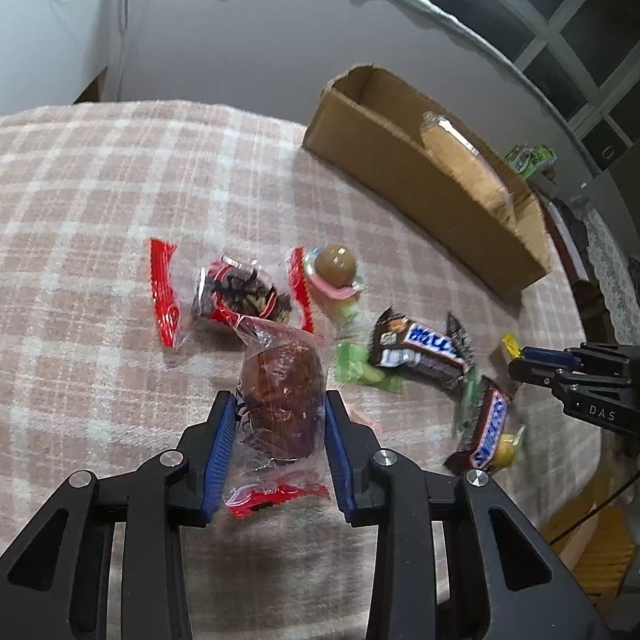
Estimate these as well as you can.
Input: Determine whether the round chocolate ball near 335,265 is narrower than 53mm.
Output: Yes
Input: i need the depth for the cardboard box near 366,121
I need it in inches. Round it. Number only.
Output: 7
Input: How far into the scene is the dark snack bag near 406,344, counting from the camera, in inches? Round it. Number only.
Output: 7
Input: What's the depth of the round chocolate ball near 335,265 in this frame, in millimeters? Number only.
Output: 183
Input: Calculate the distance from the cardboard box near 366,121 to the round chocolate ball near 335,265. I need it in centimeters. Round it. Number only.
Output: 12
